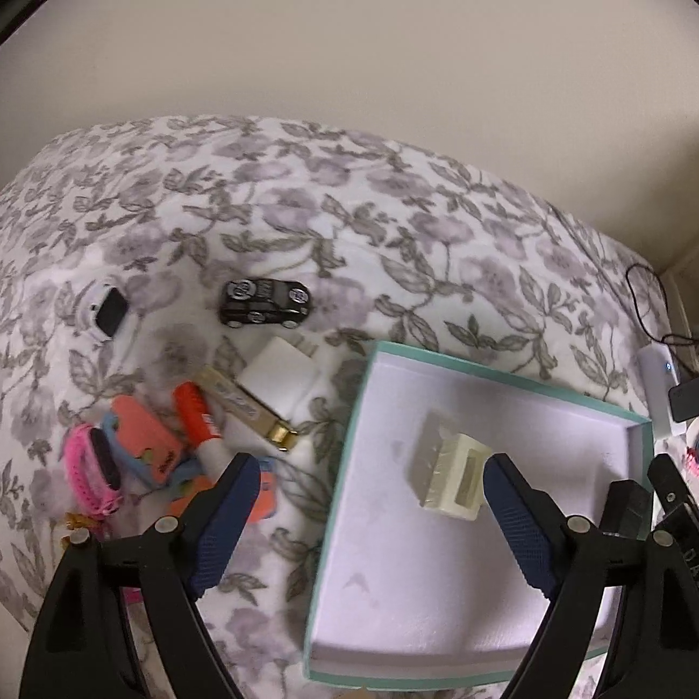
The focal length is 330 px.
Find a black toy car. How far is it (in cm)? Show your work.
Location: (250, 301)
Edges: (264, 323), (266, 278)
Span in the image = √((266 − 264)² + (323 − 278)²) = 45 px
Actual span ≈ 3.3 cm
Distance from the camera = focal length × actual span ÷ span in the image = 330 × 3.3 ÷ 45 = 24.2 cm
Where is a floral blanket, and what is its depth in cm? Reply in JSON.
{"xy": [408, 243], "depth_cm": 29.5}
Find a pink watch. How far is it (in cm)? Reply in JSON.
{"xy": [103, 476], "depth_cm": 15.4}
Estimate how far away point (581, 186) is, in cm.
36.9
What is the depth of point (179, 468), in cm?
17.7
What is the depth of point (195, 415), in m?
0.18
